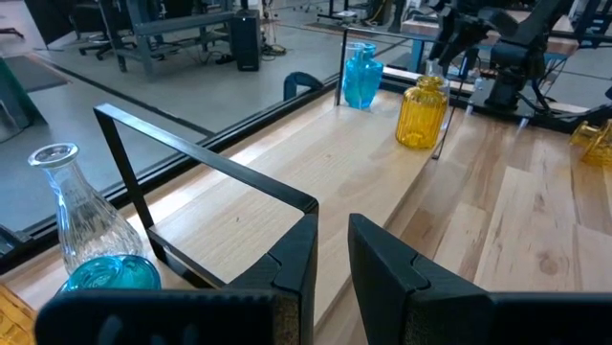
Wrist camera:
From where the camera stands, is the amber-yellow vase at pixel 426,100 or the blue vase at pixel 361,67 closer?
The amber-yellow vase.

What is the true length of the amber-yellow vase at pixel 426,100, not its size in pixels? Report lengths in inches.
4.0 inches.

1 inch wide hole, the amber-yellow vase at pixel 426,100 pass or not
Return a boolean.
False

